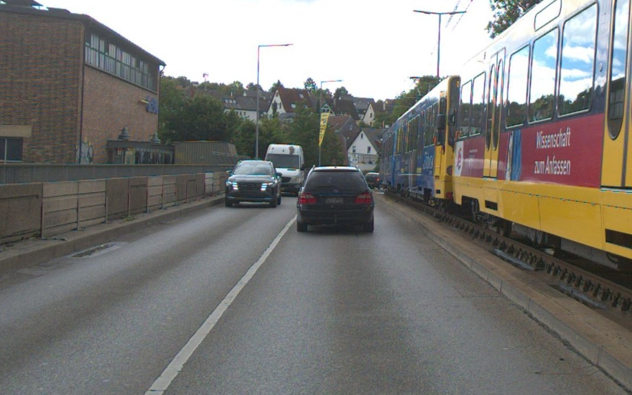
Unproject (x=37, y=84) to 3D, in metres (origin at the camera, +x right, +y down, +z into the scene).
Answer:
(-15.25, -5.92, 50.93)

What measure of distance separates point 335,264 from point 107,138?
45.0 meters

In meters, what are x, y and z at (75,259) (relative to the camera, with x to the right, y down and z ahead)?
(-3.95, 0.96, 15.35)

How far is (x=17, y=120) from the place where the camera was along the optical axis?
5103cm

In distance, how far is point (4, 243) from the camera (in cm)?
1381

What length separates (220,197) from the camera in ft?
120

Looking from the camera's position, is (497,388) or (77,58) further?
(77,58)

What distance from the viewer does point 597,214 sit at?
913cm

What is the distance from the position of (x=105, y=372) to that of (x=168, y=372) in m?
0.46

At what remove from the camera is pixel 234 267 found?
46.2 feet

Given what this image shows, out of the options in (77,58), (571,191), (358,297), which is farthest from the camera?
(77,58)

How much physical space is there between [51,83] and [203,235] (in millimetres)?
33623

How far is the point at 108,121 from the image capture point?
57.2 metres

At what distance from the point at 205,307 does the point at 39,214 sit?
6238mm

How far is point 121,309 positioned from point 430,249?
8209mm

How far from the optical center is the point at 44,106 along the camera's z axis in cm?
5094

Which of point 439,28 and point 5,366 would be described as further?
point 439,28

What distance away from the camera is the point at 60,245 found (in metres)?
15.2

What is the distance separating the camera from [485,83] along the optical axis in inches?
657

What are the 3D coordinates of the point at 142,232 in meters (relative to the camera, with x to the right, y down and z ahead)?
(-3.86, 0.75, 20.73)

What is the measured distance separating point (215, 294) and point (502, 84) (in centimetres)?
635

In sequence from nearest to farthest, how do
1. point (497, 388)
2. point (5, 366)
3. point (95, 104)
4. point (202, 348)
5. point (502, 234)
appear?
point (497, 388), point (5, 366), point (202, 348), point (502, 234), point (95, 104)
